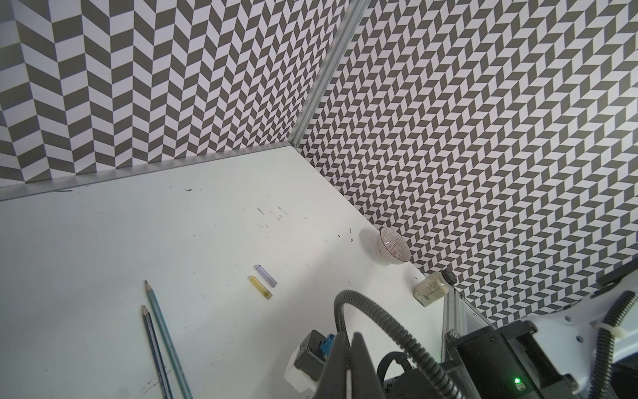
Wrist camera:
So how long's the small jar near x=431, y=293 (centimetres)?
About 11.7 cm
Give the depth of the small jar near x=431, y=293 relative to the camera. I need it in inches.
About 23.9 in
